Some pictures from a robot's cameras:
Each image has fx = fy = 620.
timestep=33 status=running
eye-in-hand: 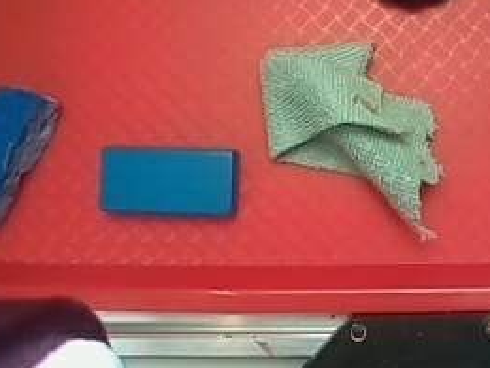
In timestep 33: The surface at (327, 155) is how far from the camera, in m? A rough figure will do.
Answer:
0.31
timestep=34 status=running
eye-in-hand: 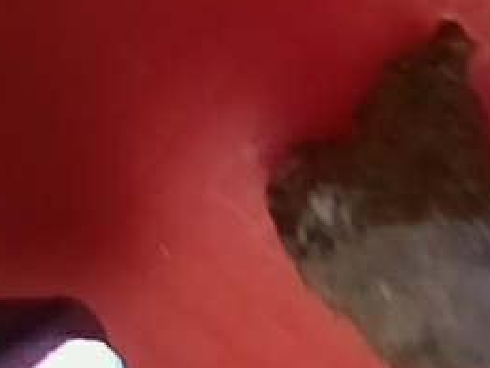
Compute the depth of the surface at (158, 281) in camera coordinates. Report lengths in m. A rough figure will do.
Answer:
0.12
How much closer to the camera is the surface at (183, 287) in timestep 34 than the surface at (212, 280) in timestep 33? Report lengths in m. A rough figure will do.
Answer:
0.19
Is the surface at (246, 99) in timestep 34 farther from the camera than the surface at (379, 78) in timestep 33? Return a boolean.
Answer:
false
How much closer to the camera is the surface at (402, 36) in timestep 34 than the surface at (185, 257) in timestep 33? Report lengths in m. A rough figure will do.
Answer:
0.22
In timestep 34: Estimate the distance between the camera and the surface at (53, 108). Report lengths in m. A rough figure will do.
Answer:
0.11
